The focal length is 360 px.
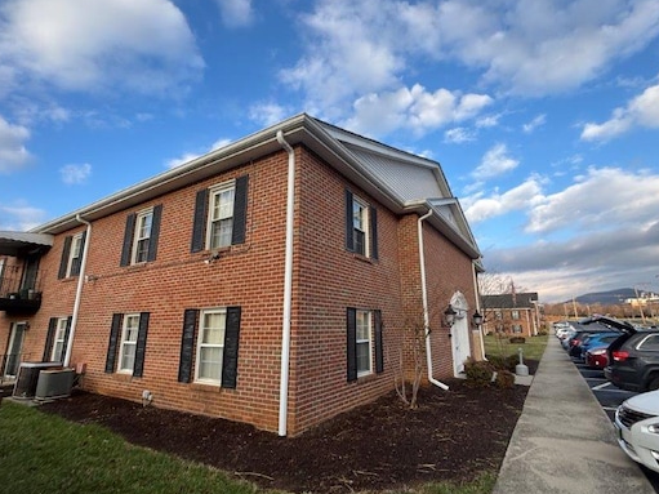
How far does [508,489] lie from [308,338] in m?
3.74

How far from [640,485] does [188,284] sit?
8535 mm

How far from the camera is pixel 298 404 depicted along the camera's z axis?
6.23 m

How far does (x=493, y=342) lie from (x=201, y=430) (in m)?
31.7

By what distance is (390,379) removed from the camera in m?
9.39

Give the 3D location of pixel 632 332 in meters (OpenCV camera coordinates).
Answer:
(7.85, 2.20, 8.99)

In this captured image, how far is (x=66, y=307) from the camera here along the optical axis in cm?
1220

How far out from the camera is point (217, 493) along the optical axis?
4240mm

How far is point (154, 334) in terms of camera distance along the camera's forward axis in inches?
349

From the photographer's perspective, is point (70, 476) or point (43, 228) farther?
point (43, 228)

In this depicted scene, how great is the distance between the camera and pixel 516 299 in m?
52.2

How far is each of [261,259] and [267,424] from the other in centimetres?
306

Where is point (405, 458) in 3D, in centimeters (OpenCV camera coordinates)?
(115, 317, 528)

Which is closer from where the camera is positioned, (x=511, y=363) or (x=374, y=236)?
(x=374, y=236)

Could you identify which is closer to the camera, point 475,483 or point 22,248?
point 475,483

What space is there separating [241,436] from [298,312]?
2.31 m

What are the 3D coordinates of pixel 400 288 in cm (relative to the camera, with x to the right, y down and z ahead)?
(217, 126, 1083)

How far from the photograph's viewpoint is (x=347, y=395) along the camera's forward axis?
7581 mm

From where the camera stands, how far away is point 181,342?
8.15m

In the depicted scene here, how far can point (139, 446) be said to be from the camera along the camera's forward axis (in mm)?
5877

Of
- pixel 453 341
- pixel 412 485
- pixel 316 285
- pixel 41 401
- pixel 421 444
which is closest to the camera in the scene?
pixel 412 485

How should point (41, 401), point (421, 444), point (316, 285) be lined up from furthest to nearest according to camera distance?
point (41, 401) > point (316, 285) > point (421, 444)

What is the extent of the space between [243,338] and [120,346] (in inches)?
190
